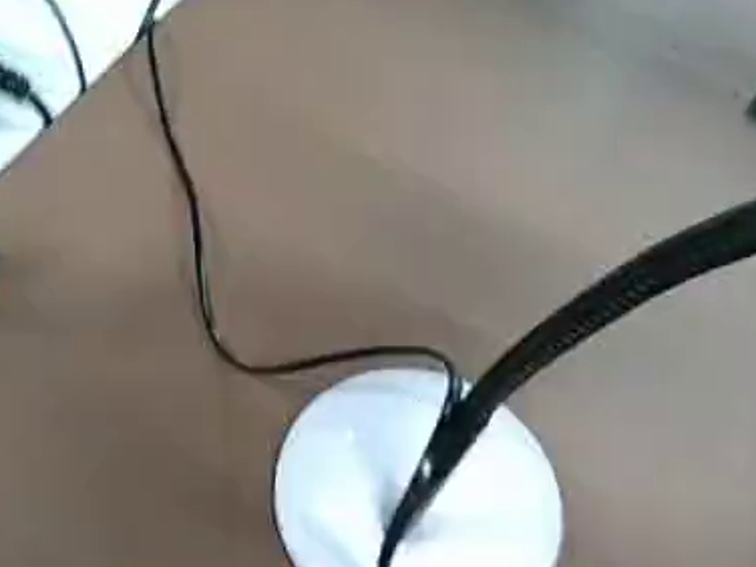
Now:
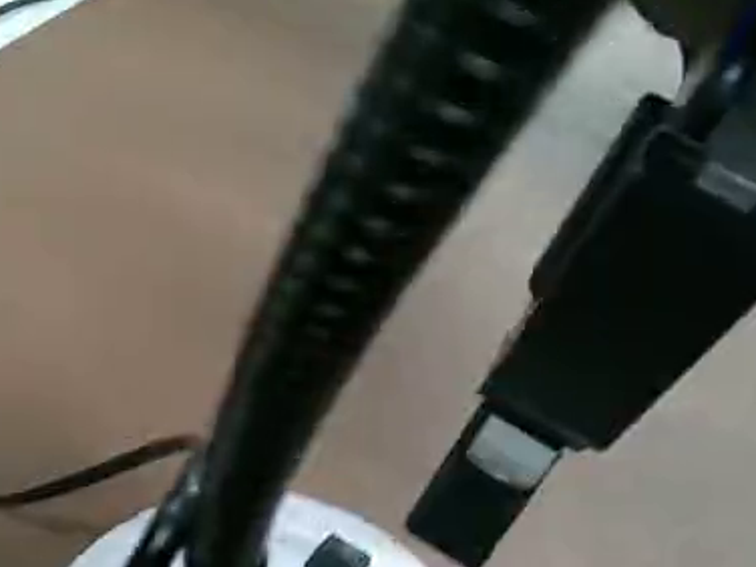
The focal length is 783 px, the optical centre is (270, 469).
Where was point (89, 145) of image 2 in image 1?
[272, 87]
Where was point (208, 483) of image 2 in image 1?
[485, 387]
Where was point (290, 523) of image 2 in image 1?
[436, 392]
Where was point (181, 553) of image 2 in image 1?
[458, 413]
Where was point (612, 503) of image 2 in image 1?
[651, 386]
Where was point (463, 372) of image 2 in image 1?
[554, 286]
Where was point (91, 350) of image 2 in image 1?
[294, 264]
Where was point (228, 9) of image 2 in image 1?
out of view
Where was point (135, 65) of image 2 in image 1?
[299, 6]
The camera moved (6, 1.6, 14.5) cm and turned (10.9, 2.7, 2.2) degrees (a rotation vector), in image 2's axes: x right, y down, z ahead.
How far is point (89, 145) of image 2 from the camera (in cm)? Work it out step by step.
In image 1: (272, 87)
Lens distortion: small
Without the rotation = (272, 87) rotated by (-10.9, -2.7, -2.2) degrees = (225, 258)
Shift in x = 225 - 89 = 136 px
Pixels from centre = 225 - 270 = -45 px
Depth = (focal length * move right - pixels from centre * move ahead) / shift = (783 * 6 - (-45) * 14.5) / 136 = (4698 - (-652.5)) / 136 = 5350.5 / 136 = 39.3 cm
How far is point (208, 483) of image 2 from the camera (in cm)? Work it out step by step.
In image 1: (485, 387)
Lens distortion: small
Without the rotation = (485, 387) rotated by (-10.9, -2.7, -2.2) degrees = (445, 529)
Shift in x = 445 - 208 = 237 px
Pixels from centre = 445 - 270 = 175 px
Depth = (focal length * move right - pixels from centre * move ahead) / shift = (783 * 6 - 175 * 14.5) / 237 = (4698 - 2537.5) / 237 = 2160.5 / 237 = 9.1 cm
